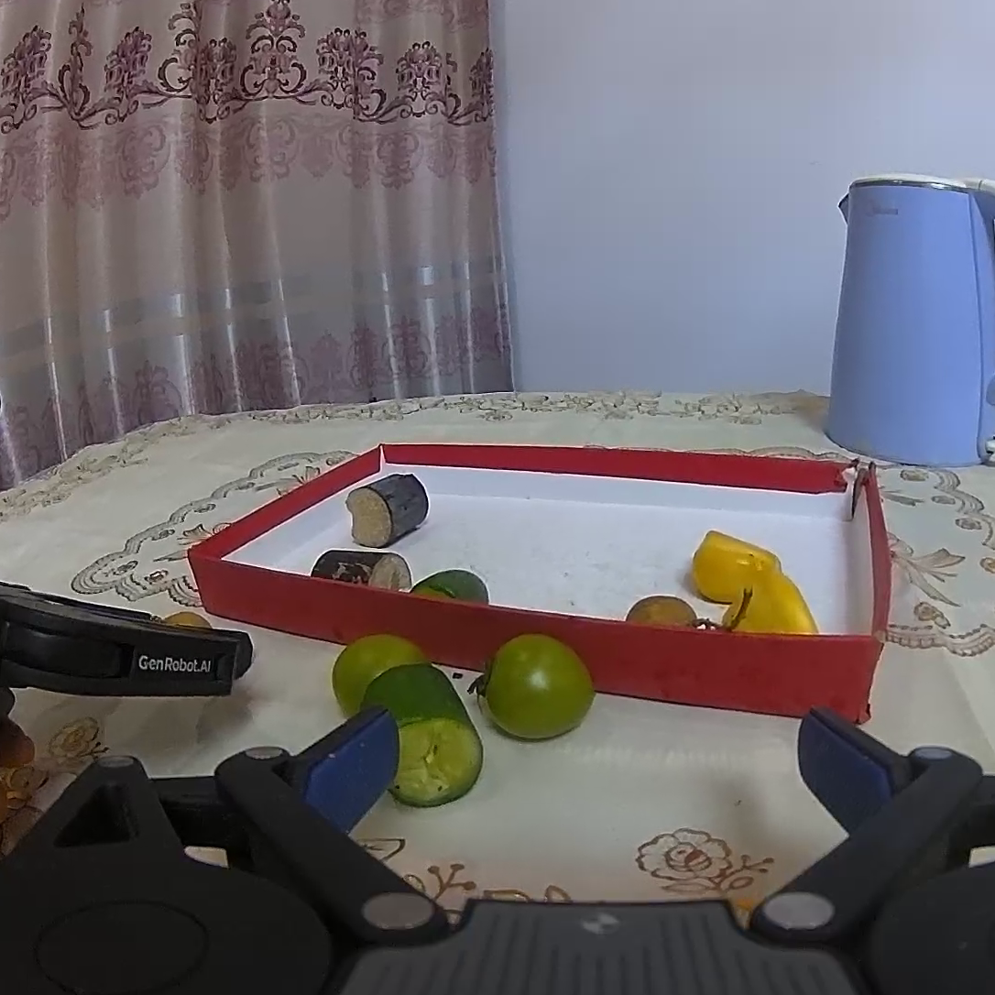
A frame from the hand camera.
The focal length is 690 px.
Prompt: What's the depth of the round green fruit near <535, 685> in this frame? Reply in plain English.
Response: It's 21.0 centimetres away.

Prompt: What's the depth of the pale blue electric kettle in this frame? Reply in plain English.
Response: It's 46.4 centimetres away.

Prompt: What's the depth of the shallow red box in this frame? Reply in plain English.
Response: It's 37.1 centimetres away.

Prompt: Find the true width of the round green fruit near <535, 685>. Reply in plain English.
Response: I'd estimate 3.5 centimetres.

